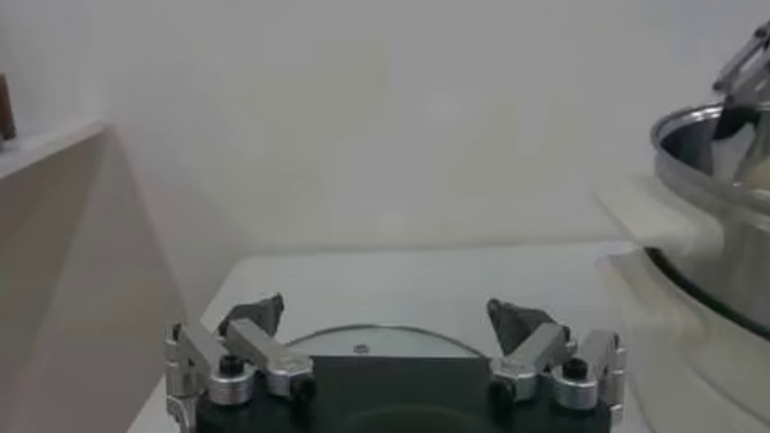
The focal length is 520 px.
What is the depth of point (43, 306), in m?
0.80
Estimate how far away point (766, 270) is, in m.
0.26
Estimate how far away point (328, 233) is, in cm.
70.3
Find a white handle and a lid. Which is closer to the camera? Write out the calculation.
White handle: at (659, 221), depth ~ 28.9 cm
Lid: at (368, 338), depth ~ 51.4 cm
Comparison: 28.9 < 51.4
Answer: white handle
